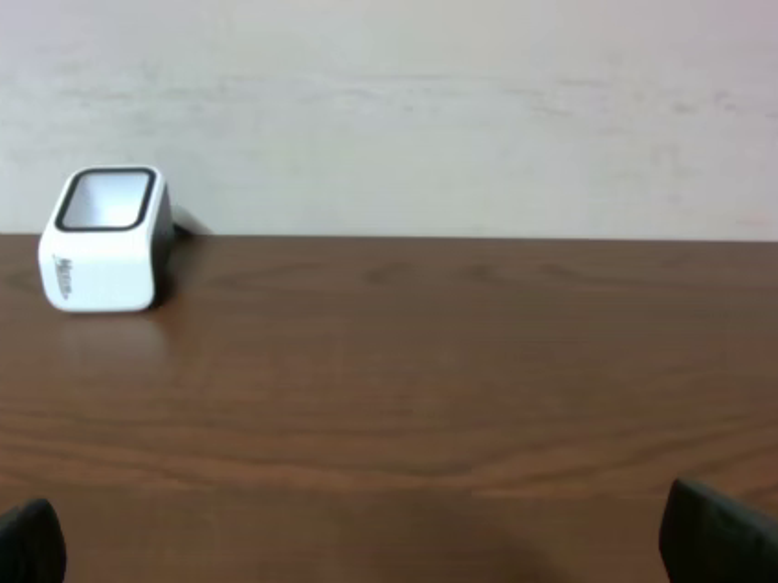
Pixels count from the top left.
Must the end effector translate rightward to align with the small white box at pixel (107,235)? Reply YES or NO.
NO

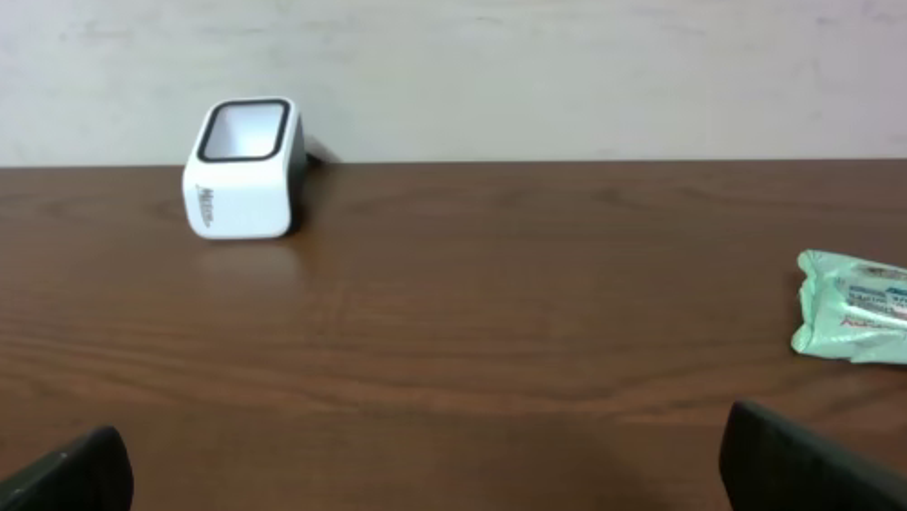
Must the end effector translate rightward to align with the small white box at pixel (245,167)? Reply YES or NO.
NO

